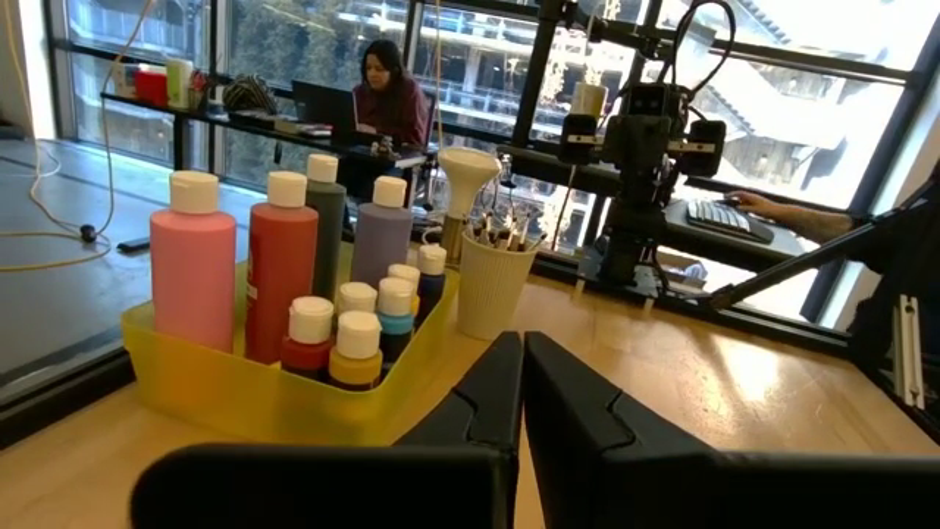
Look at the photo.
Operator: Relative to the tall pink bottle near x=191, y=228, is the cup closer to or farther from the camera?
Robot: farther
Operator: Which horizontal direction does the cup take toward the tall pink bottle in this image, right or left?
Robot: left
